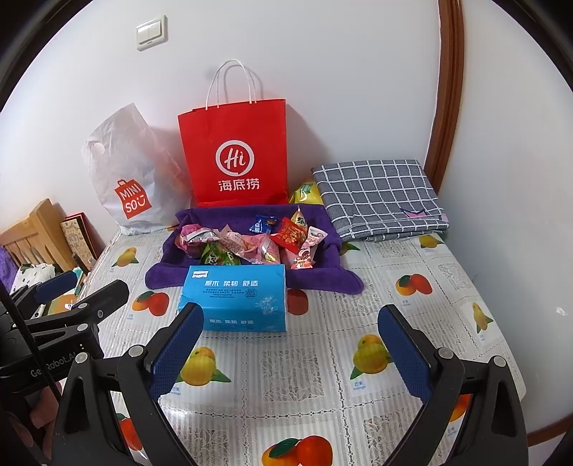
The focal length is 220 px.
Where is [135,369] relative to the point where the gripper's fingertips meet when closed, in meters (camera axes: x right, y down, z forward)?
(-0.056, 0.008, -0.076)

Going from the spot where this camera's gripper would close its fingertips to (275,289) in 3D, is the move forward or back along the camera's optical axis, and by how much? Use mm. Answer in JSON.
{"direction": "forward", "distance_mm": 168}

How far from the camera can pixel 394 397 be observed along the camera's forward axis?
0.712 feet

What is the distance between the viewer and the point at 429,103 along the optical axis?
1.488 ft

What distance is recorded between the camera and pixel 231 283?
30.3cm

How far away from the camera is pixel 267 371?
259 millimetres

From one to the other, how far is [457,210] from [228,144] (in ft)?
2.138

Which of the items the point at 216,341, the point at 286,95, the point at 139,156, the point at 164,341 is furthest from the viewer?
the point at 286,95

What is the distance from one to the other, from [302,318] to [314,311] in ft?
0.077

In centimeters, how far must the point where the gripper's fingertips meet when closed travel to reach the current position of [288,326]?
20.7

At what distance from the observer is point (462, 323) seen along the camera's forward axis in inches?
11.23

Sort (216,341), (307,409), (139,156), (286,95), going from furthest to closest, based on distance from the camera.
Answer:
(286,95) > (139,156) > (216,341) > (307,409)

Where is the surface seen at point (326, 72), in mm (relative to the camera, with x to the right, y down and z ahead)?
(84, -414, 411)

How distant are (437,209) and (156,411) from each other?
25.78 inches

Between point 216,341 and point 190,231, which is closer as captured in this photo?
point 216,341

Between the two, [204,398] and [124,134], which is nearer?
[204,398]

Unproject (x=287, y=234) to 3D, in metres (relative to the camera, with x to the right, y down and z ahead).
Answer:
(-0.008, -0.016, 0.394)

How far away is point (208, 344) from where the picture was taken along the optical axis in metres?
0.287

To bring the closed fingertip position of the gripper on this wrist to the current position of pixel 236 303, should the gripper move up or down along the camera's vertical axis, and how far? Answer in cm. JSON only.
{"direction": "down", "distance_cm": 4.2}

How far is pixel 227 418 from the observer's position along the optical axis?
0.664 feet

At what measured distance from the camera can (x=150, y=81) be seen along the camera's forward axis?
35.4 centimetres

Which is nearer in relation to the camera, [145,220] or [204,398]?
[204,398]

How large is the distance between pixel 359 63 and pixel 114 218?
74.4cm

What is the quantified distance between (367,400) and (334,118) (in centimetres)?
59.4

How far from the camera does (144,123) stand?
1.181 ft

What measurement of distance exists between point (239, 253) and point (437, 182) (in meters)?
0.634

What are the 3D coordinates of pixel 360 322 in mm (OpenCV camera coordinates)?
(108, 122, 317)
